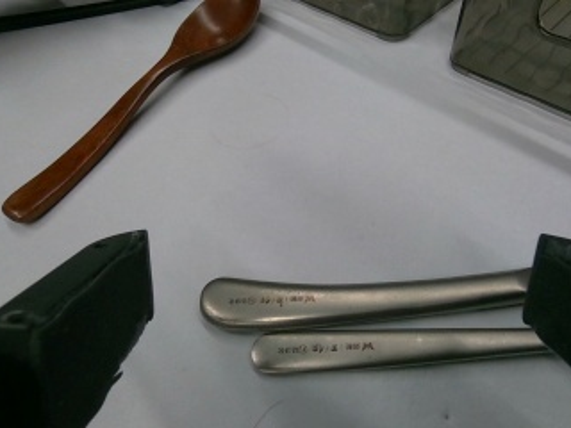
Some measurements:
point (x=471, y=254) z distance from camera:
0.14 metres
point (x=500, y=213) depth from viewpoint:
0.15 metres
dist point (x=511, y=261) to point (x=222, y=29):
0.19 metres
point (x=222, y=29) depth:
0.22 metres
